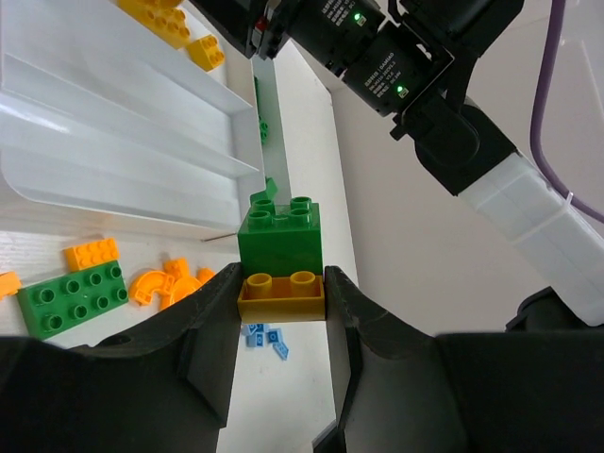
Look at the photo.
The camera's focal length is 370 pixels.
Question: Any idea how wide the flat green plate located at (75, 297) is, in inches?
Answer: 1.2 in

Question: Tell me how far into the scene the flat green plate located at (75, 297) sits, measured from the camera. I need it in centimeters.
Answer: 22.6 cm

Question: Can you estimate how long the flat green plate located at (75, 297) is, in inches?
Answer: 2.5 in

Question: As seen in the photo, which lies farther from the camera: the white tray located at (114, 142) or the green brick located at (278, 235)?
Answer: the white tray

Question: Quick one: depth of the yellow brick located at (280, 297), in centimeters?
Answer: 13.7 cm

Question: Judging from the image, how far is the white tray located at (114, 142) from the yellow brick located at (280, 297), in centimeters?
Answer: 22.2 cm

